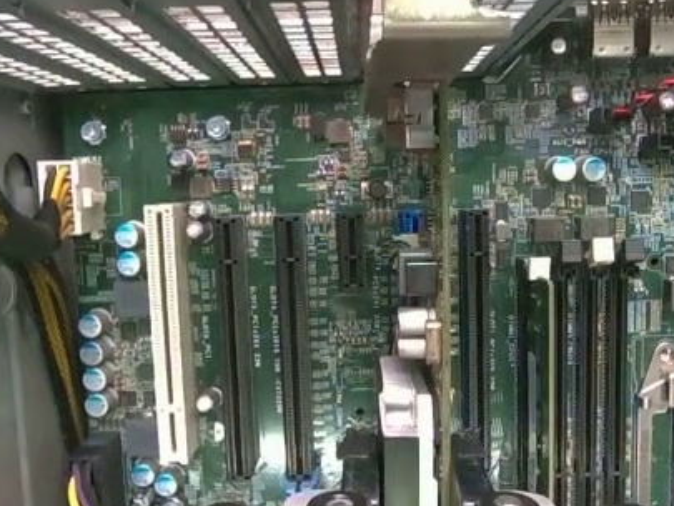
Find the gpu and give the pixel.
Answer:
(406, 428)

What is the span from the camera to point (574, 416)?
22.4 centimetres

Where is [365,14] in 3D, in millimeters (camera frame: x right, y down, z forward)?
(6, -49, 135)

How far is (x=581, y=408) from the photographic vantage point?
224 millimetres

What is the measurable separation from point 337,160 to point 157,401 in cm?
10.0

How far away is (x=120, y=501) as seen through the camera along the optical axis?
227mm

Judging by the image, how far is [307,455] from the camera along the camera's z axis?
229 millimetres

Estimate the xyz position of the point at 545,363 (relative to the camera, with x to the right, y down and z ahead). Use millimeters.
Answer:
(70, 37, 218)

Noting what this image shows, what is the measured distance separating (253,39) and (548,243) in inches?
4.82

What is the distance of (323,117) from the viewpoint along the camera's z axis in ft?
0.719

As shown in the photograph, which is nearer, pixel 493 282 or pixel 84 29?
pixel 84 29

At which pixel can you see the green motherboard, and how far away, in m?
(307, 147), 0.222 m

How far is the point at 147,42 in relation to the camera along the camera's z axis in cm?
15.6

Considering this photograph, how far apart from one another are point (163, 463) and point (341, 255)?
0.091 metres

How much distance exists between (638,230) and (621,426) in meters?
0.069

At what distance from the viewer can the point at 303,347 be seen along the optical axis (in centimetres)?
22.6

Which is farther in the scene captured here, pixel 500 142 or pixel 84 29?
pixel 500 142

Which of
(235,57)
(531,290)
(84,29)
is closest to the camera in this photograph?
(84,29)

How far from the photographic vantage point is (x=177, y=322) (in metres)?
0.216
